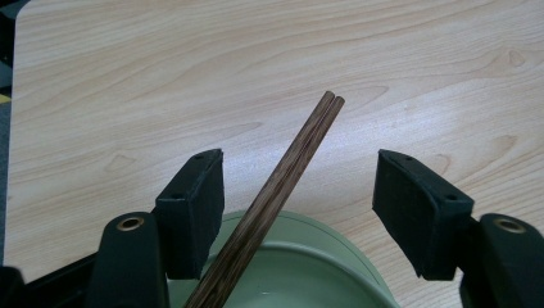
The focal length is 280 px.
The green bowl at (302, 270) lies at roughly 11.6 centimeters from the camera.
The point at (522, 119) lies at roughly 19.6 centimeters from the camera.
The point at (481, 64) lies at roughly 21.3 centimeters from the camera.
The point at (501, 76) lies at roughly 20.9 centimeters from the camera.
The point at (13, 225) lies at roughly 18.0 centimeters from the camera.
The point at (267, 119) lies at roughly 20.1 centimeters from the camera.
